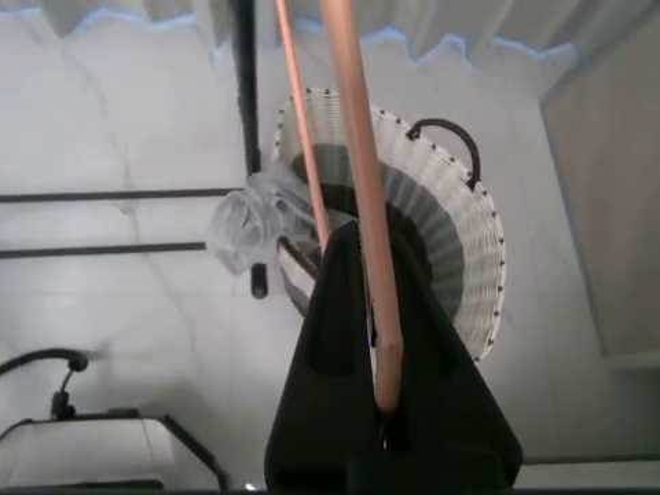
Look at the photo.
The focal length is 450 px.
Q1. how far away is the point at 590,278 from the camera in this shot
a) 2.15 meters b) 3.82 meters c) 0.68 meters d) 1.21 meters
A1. d

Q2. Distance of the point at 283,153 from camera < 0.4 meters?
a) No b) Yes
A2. a

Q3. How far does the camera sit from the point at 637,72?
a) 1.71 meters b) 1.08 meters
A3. b

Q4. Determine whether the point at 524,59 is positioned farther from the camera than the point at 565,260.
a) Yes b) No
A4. a

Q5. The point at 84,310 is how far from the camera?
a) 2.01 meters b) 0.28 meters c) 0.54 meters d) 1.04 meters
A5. d

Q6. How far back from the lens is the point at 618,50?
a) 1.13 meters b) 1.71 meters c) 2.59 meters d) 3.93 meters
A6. a

